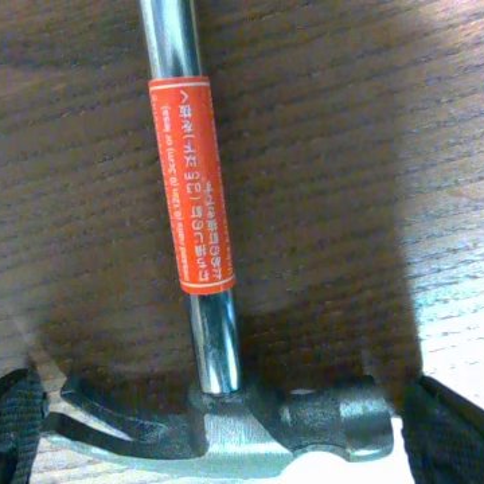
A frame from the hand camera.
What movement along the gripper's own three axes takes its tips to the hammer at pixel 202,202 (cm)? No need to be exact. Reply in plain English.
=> 0 centimetres to the left, 5 centimetres up and 0 centimetres back, relative to the hand.
